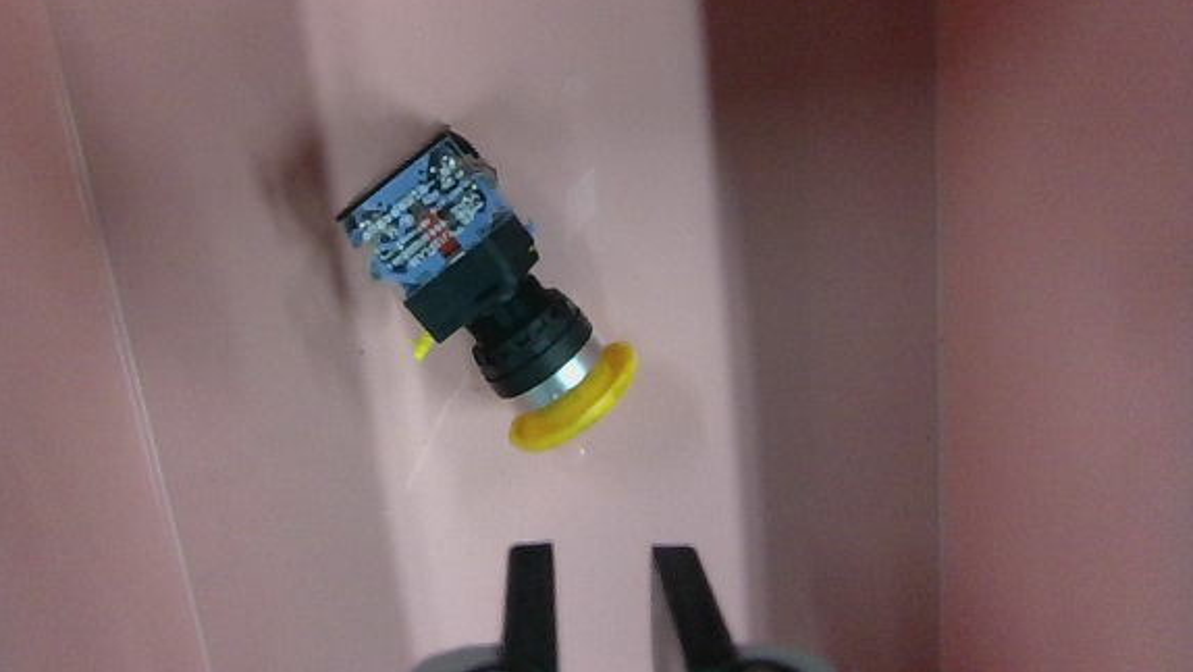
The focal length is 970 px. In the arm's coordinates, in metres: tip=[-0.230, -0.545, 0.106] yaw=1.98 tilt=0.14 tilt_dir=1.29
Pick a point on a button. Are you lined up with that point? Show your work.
Button: at (487, 304)
Spot straight below the gripper: (551, 445)
Offset right in the picture ≈ -0.014 m
Offset up in the picture ≈ 0.036 m
Picture right, in the arm's axes = (cos(yaw), sin(yaw)) = (cos(1.98), sin(1.98)) = (-0.398, 0.917)
Picture up, in the arm's axes = (-sin(yaw), cos(yaw)) = (-0.917, -0.398)
Move = offset right × picture right + offset up × picture up = -0.014 × (-0.398, 0.917) + 0.036 × (-0.917, -0.398) = (-0.027, -0.027) m
Target = tip + move = (-0.230, -0.545) + (-0.027, -0.027) = (-0.257, -0.572) m
Length of the move = √((-0.027)² + (-0.027)²) = 0.038 m
Lined up (within 0.02 m)? 0.038 ≥ 0.02, so no
